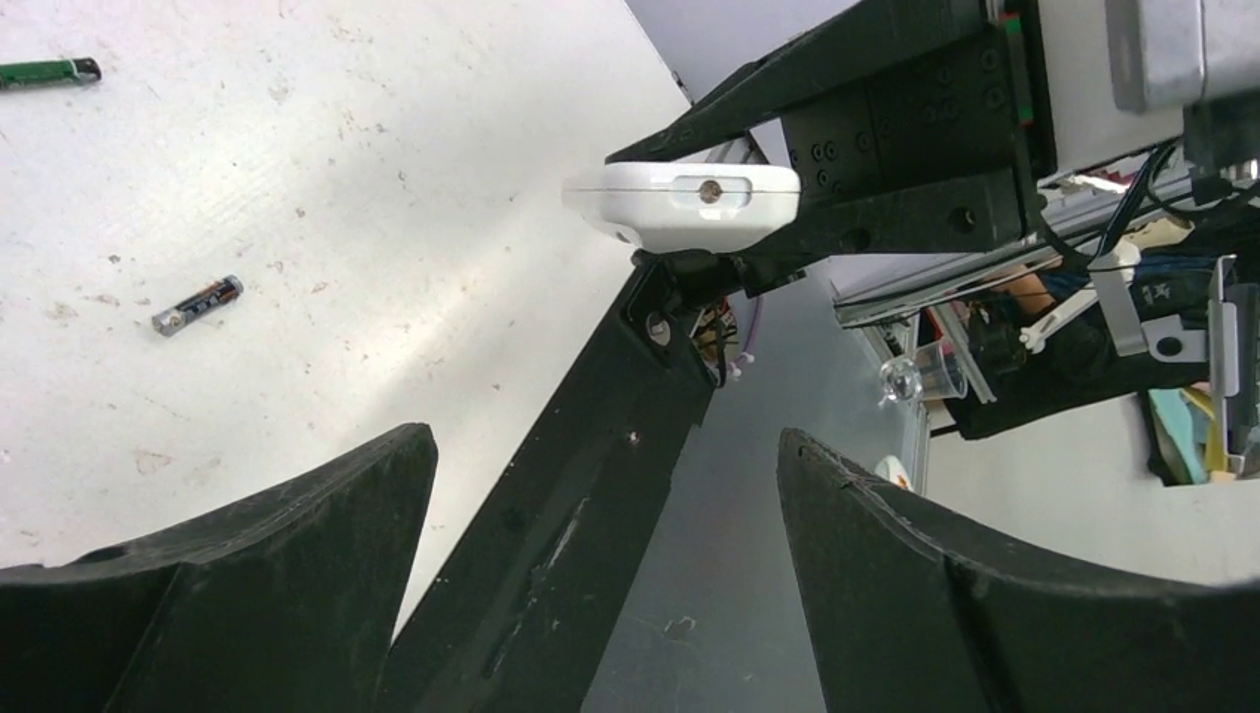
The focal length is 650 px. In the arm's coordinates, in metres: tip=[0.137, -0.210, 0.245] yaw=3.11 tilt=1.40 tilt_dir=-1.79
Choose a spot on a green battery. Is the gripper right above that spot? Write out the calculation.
Green battery: at (63, 70)
Spot straight below the gripper: (246, 543)
Error right in the picture ≈ -0.128 m
Error up in the picture ≈ 0.193 m
Picture right, in the arm's axes = (cos(yaw), sin(yaw)) = (cos(3.11), sin(3.11)) = (-1.000, 0.032)
Picture up, in the arm's axes = (-sin(yaw), cos(yaw)) = (-0.032, -1.000)
Move = error right · picture right + error up · picture up = -0.128 · (-1.000, 0.032) + 0.193 · (-0.032, -1.000) = (0.122, -0.197) m
Goal = tip + move = (0.137, -0.210) + (0.122, -0.197) = (0.259, -0.407) m
Length of the move = √(0.122² + (-0.197)²) = 0.232 m
Lined up (within 0.02 m)? 0.232 ≥ 0.02, so no
